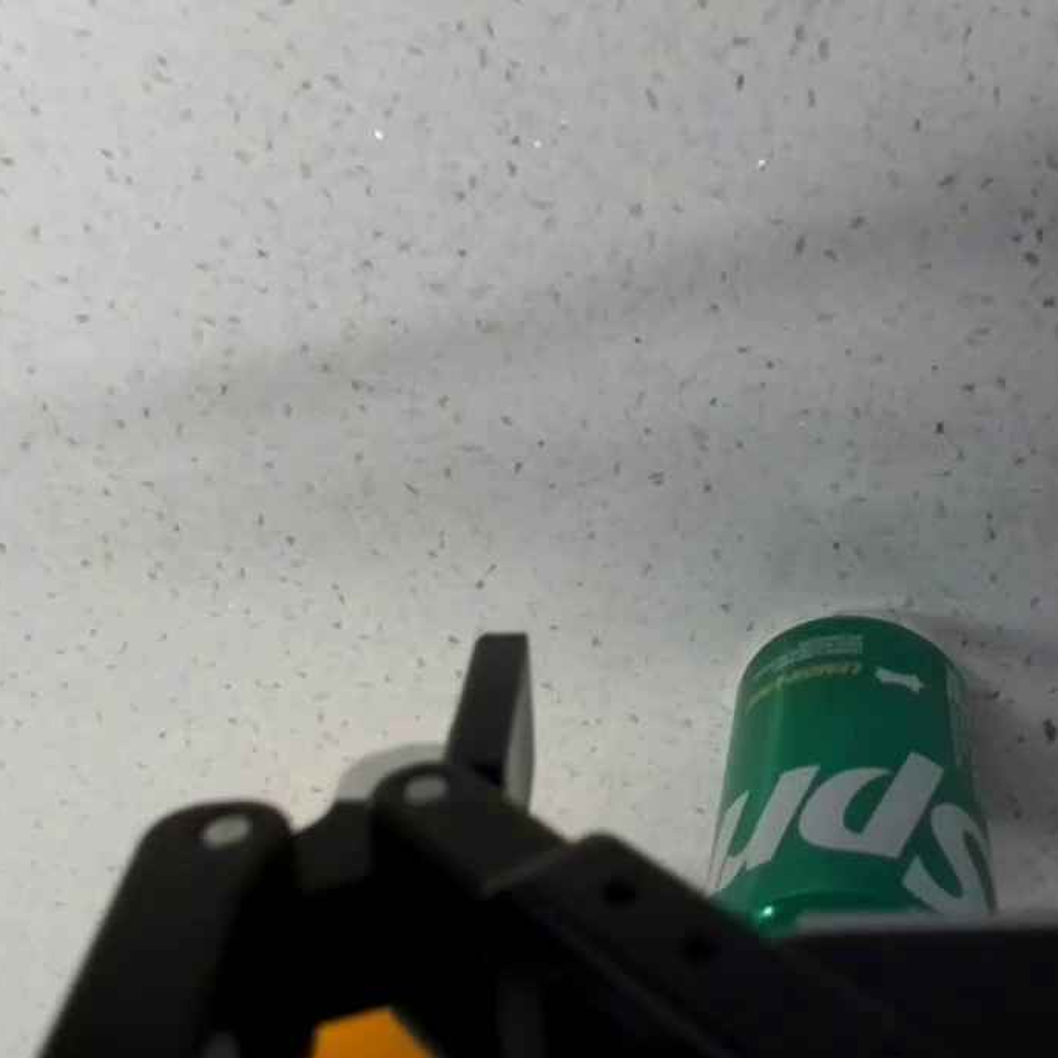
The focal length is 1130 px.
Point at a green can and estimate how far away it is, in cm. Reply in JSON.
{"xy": [853, 822], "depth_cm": 19.5}
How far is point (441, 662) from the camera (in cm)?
29.1
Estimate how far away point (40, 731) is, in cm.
32.9
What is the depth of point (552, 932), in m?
0.09
